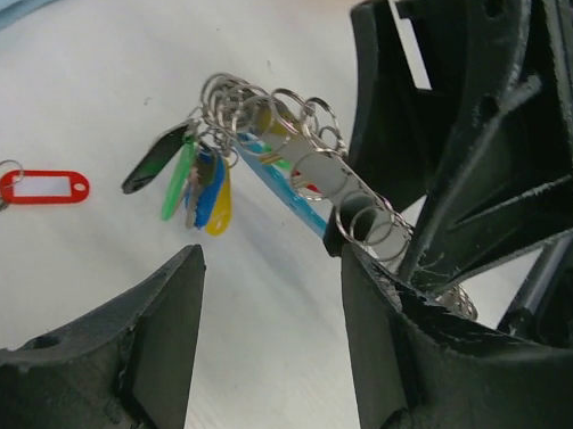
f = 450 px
<question>Should the jaws be shifted right to match up with the thin red key tag at (29, 186)?</question>
<answer>No</answer>
<question>Should the jaws be shifted right to match up with the green tag at (171, 208)?</question>
<answer>No</answer>
<question>How far ahead, along the approach direction, is the green tag at (171, 208) from the gripper fingers in mm? Just the number.</question>
<answer>82</answer>
<question>How far forward along the gripper's pointing direction does the thin red key tag at (29, 186) sit relative to the gripper's fingertips in mm? Just the number.</question>
<answer>89</answer>
